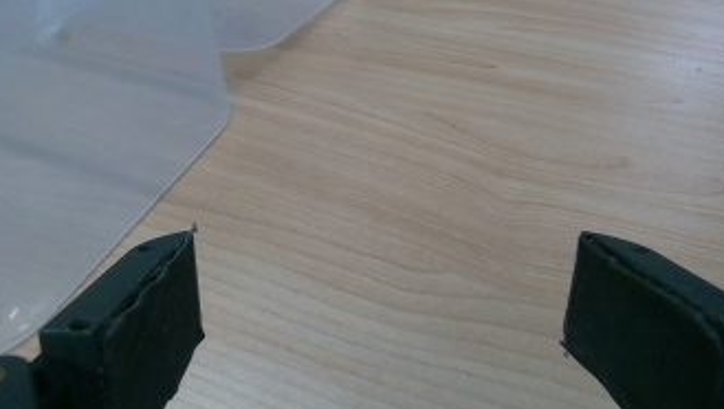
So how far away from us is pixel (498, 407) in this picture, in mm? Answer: 150
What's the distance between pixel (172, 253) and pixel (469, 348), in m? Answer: 0.114
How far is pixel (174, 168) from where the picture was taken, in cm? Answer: 22.0
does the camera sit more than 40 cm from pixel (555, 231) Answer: no
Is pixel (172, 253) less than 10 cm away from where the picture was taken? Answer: yes
